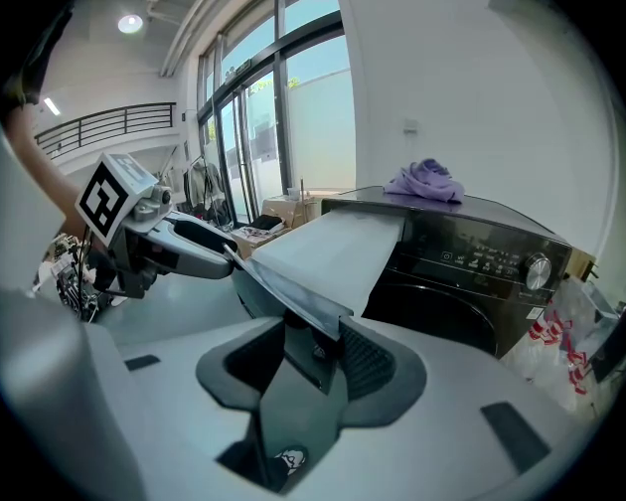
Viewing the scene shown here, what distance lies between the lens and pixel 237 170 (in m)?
2.129

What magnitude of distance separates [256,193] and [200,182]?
3.741ft

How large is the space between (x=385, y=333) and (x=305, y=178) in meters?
1.736

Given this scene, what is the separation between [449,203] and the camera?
27.0 cm

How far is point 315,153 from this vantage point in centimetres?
137.0

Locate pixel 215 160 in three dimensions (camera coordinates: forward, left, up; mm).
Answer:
(2358, 1935, 1763)

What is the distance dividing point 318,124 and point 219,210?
7.713 ft

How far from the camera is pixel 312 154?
1.393 meters

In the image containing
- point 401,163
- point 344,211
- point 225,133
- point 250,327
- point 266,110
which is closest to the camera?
point 250,327

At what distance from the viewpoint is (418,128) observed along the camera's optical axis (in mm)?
644

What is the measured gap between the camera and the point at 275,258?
0.173 metres

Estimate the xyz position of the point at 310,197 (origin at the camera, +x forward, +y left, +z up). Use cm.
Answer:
(142.0, 2.5, 52.5)

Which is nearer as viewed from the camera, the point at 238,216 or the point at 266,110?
the point at 266,110

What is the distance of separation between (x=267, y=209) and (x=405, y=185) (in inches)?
51.47

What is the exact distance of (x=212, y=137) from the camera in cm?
221.7

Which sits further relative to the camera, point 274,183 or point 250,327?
point 274,183

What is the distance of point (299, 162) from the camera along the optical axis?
5.005ft

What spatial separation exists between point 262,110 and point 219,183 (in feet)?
5.244

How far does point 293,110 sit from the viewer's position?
1266mm

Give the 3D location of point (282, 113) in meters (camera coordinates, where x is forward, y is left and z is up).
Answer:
(1.305, 0.343, 1.540)

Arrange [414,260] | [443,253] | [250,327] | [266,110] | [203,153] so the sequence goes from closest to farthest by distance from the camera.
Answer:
1. [250,327]
2. [443,253]
3. [414,260]
4. [266,110]
5. [203,153]

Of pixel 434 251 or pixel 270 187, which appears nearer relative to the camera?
pixel 434 251

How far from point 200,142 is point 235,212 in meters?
2.028
